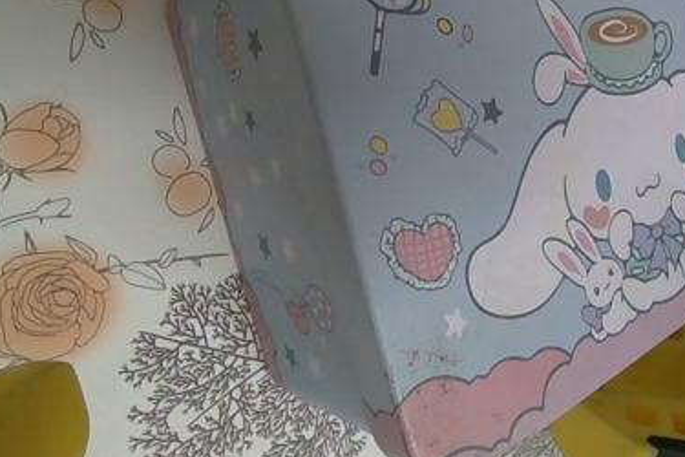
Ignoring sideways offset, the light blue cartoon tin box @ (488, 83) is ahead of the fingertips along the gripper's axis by 0.077 meters.
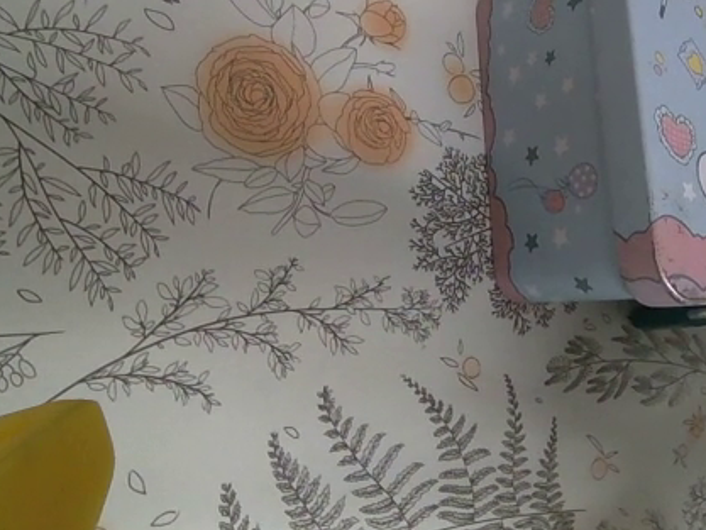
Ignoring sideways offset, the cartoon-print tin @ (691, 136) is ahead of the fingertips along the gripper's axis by 0.118 meters.
